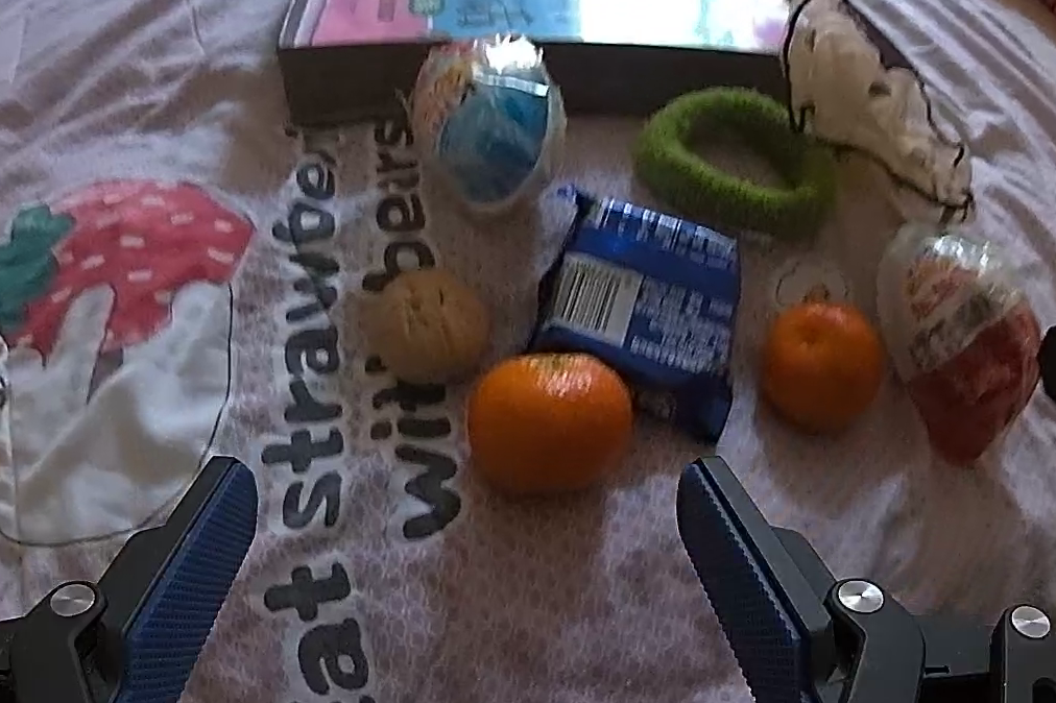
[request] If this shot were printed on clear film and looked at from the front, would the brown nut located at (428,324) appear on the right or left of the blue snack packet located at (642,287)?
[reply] left
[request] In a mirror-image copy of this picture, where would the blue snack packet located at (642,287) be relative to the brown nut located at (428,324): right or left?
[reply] left
